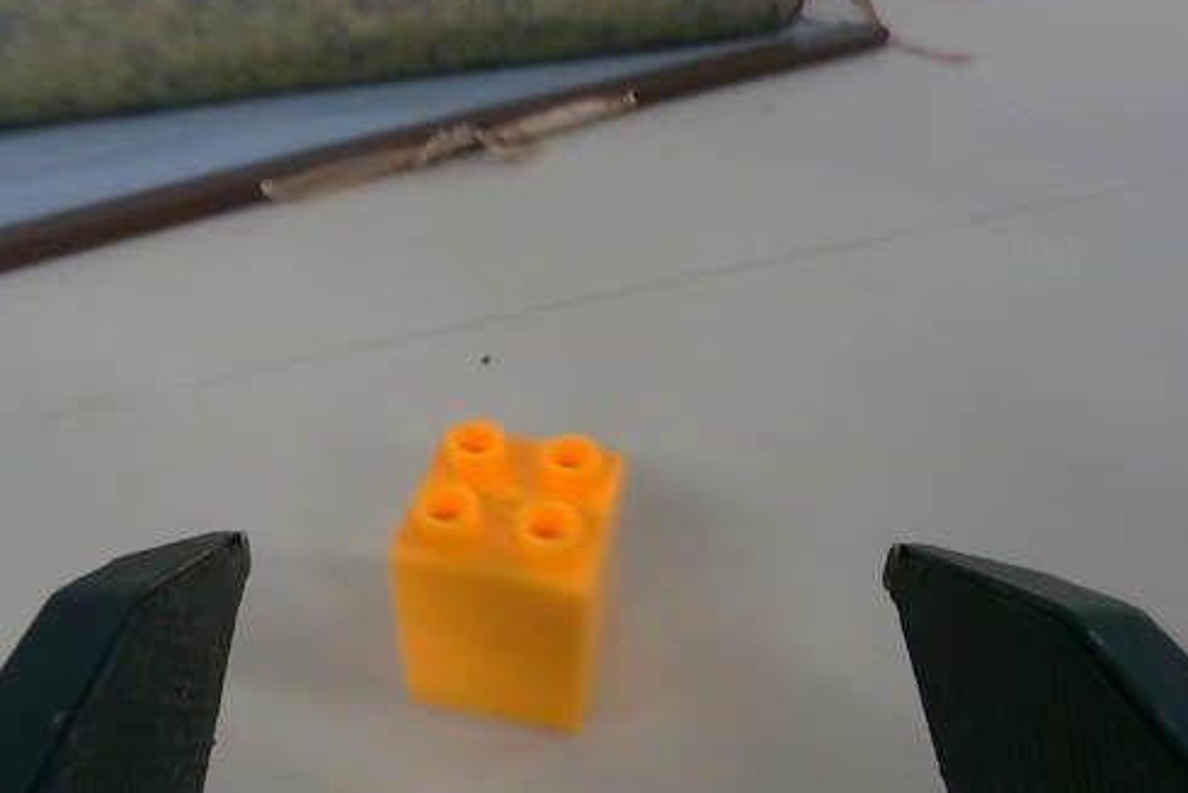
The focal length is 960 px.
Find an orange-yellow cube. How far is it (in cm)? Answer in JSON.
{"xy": [507, 563], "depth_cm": 13.8}
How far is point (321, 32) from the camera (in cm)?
34.3
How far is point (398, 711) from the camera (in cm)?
15.5
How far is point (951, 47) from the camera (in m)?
0.368
